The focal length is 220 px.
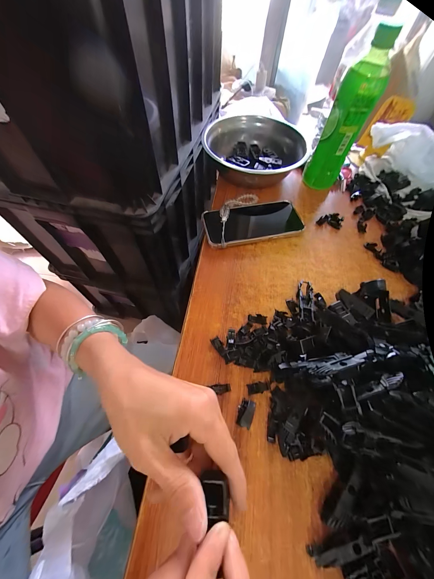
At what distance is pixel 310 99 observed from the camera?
4.209 ft

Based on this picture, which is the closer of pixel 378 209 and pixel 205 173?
pixel 378 209

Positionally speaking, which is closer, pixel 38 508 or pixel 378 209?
pixel 378 209

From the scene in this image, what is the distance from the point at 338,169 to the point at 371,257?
0.18 meters

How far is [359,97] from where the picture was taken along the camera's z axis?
0.31 metres

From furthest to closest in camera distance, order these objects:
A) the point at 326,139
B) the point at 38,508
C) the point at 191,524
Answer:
the point at 38,508 > the point at 326,139 > the point at 191,524

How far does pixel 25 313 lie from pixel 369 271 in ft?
1.51

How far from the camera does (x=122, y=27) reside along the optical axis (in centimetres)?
22.2

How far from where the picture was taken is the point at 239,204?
0.41m

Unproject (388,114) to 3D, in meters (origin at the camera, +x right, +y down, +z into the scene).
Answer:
(0.333, -0.341, 0.428)

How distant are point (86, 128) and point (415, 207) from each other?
579 mm

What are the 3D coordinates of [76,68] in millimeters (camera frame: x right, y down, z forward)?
(-163, -255, 254)

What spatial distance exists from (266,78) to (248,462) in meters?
1.20

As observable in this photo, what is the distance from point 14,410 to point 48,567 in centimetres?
15.9

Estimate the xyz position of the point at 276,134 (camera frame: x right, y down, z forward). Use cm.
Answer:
(12.6, -33.0, 46.9)

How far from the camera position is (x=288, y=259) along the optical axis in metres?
0.35

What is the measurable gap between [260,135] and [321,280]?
13.94 inches

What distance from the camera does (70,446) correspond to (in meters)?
0.34

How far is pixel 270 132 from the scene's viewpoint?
1.542ft

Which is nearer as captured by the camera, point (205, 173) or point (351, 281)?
point (351, 281)

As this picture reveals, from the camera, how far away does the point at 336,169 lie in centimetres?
40.8

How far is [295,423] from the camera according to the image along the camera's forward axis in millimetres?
226

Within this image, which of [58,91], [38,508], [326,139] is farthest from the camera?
[38,508]
